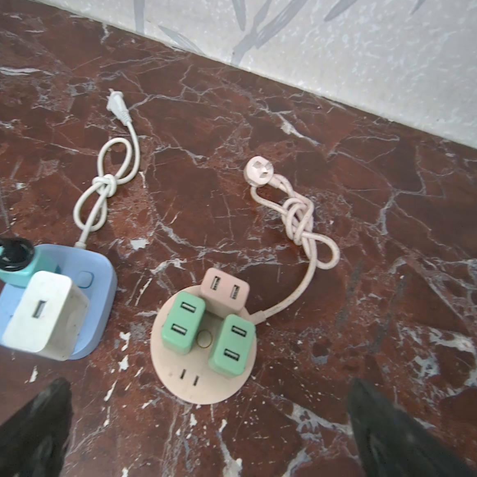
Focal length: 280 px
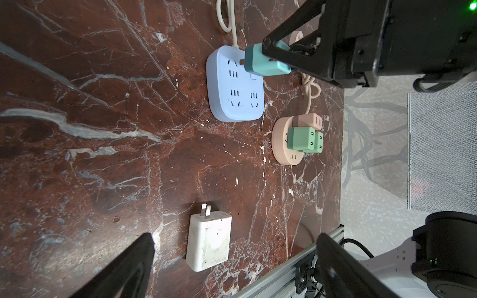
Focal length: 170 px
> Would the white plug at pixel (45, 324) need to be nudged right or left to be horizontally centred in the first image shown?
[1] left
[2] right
2
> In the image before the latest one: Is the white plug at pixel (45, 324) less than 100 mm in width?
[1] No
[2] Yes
2
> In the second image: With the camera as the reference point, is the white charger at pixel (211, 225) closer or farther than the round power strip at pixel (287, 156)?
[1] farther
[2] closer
2
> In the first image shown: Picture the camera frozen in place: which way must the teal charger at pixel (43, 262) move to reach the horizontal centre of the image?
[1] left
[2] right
2
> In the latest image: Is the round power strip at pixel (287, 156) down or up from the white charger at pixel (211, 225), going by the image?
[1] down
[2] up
2
